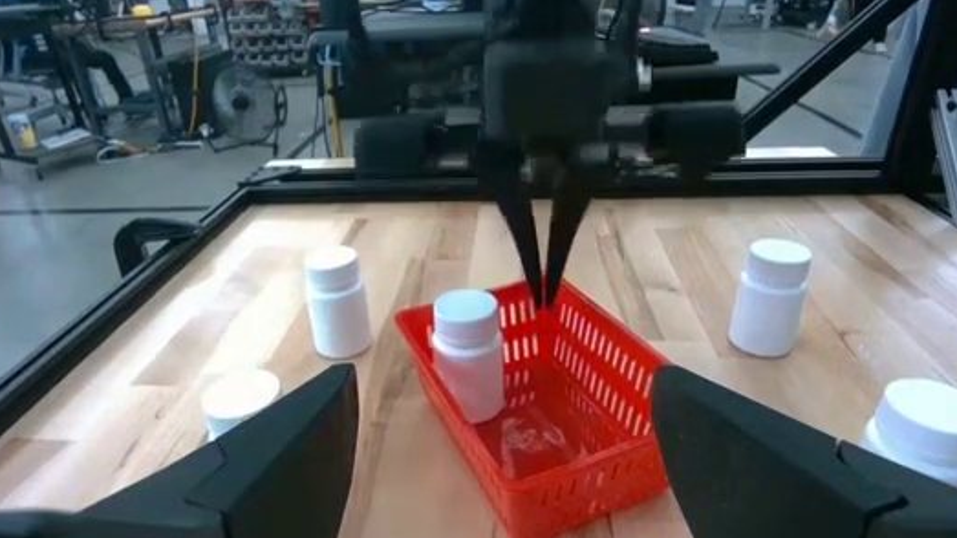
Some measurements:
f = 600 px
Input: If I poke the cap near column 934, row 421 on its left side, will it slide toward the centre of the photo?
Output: No.
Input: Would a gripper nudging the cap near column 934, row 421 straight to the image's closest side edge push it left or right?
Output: Right.
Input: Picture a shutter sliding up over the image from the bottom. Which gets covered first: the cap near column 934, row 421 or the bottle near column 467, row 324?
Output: The cap.
